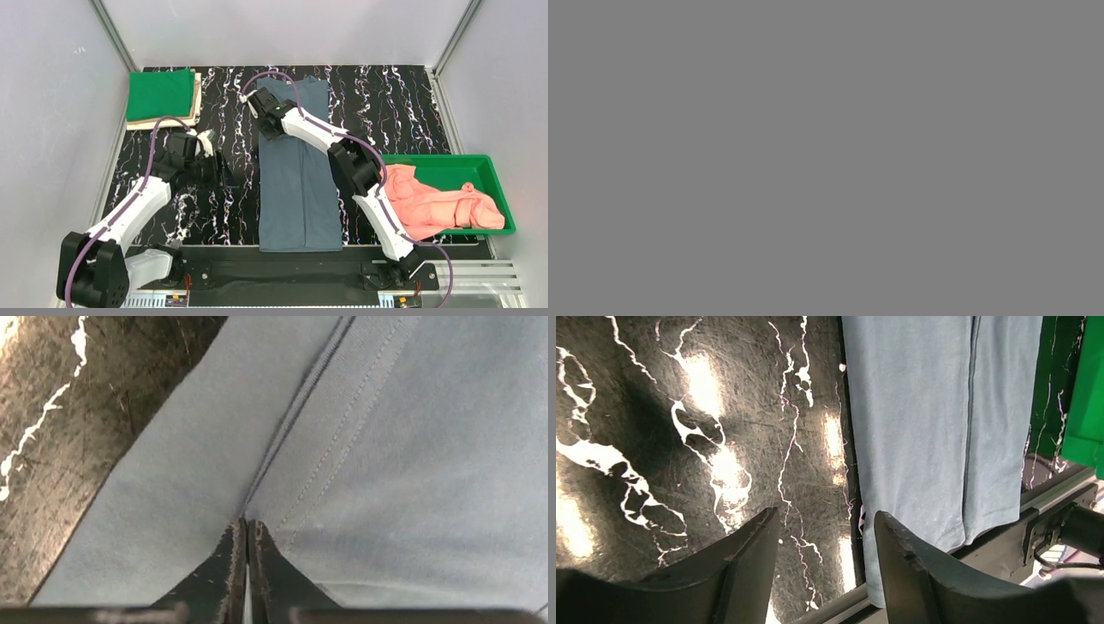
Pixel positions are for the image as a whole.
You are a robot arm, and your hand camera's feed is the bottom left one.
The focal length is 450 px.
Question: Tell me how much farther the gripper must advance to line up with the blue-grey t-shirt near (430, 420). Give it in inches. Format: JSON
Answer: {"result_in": 1.1}

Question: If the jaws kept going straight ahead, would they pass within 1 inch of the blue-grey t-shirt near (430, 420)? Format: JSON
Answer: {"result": false}

